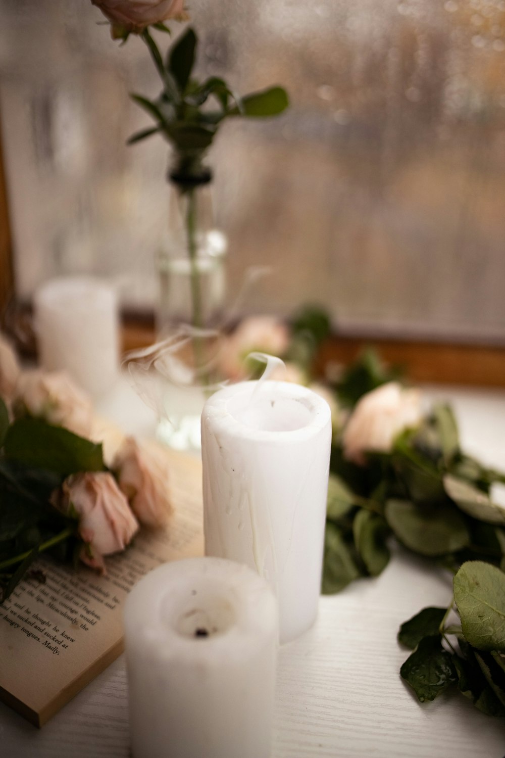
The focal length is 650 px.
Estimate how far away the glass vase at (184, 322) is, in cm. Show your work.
Edges: (197, 185), (186, 449)
True span ≈ 22.1 cm
Apparent span = √((197 - 186)² + (449 - 185)²) = 264 px
Distance from the camera = focal length × true span / apparent span = 650 × 22.1 / 264 = 54.4 cm
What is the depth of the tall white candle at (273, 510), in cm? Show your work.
Edges: (281, 381), (281, 641)
True span ≈ 13.5 cm
Apparent span = 641 - 381 = 260 px
Distance from the camera = focal length × true span / apparent span = 650 × 13.5 / 260 = 33.8 cm
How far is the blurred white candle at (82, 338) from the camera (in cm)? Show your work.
Edges: (94, 278), (94, 399)
True span ≈ 11.0 cm
Apparent span = 399 - 278 = 121 px
Distance from the camera = focal length × true span / apparent span = 650 × 11.0 / 121 = 59.1 cm
